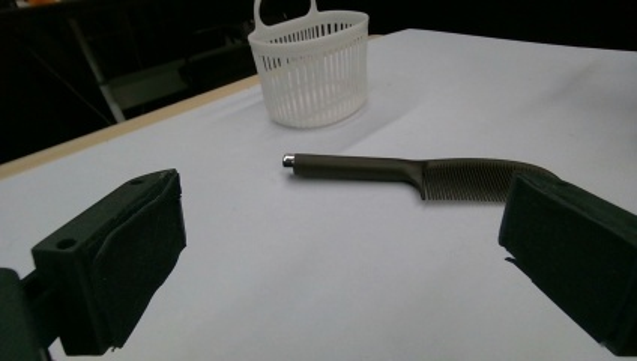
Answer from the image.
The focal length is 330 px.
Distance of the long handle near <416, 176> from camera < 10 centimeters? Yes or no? No.
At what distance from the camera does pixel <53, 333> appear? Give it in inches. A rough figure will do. 2 inches.
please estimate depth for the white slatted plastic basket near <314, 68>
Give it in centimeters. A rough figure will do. 32 centimeters.
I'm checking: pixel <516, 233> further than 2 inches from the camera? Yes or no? Yes.
